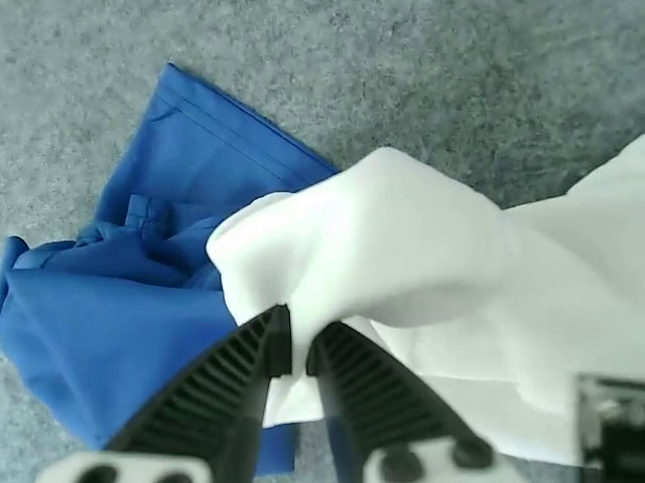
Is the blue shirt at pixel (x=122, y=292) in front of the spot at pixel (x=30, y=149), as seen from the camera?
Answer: Yes.
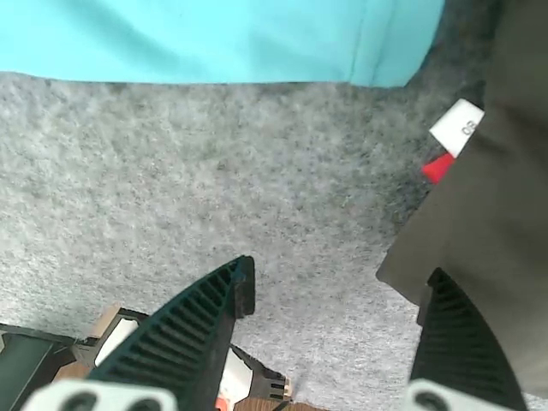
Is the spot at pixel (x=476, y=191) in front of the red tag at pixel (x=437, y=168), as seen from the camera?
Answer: Yes.
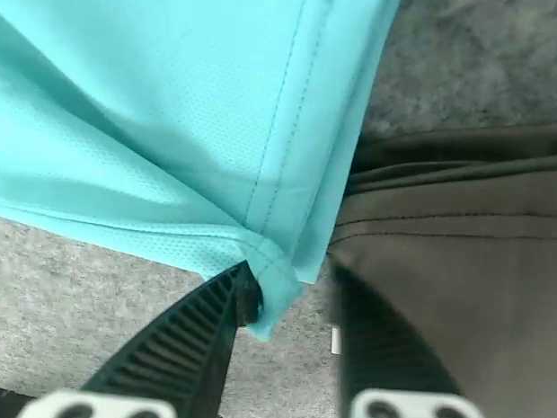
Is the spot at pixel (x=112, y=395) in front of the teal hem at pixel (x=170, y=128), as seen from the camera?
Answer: Yes.
